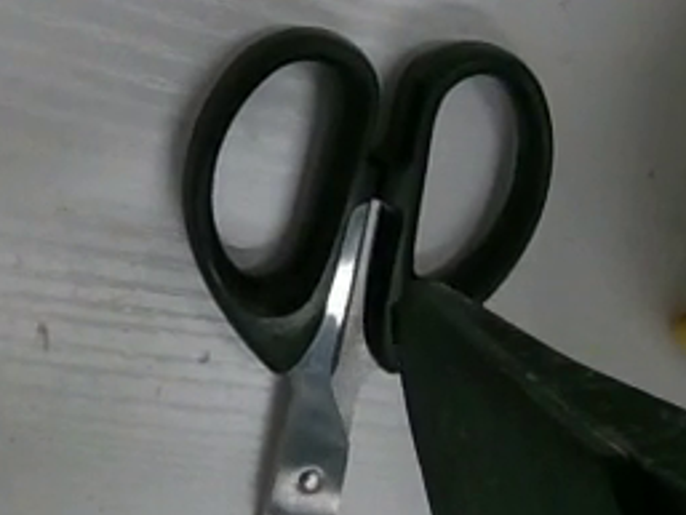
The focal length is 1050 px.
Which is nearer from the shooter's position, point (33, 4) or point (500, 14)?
point (33, 4)

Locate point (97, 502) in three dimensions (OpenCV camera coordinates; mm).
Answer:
(-47, 46, 196)

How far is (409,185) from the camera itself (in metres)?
0.181

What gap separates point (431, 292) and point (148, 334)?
0.207 feet

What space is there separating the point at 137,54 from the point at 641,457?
4.08 inches

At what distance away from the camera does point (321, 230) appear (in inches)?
7.13

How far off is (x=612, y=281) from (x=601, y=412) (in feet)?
0.383

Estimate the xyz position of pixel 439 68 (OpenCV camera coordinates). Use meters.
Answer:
(0.015, -0.031, 0.175)

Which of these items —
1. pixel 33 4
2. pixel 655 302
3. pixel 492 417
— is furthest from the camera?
pixel 655 302

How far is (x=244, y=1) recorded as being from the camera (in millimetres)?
165

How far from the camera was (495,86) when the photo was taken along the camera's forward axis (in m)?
0.185

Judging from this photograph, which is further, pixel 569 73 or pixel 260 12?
pixel 569 73

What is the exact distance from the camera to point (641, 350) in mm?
224

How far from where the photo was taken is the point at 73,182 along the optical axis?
0.168 metres

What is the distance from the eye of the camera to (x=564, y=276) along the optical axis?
209 mm

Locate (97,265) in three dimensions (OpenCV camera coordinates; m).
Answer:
(-0.042, 0.001, 0.175)

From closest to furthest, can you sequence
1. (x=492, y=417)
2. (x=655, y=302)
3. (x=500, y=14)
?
(x=492, y=417) < (x=500, y=14) < (x=655, y=302)

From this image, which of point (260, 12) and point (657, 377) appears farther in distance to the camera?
point (657, 377)

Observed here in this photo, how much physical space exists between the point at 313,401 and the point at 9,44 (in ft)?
0.285

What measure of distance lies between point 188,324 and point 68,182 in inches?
1.38

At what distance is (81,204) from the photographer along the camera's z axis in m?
0.169

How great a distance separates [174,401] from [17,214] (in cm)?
4.8

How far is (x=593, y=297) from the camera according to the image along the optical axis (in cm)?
21.4
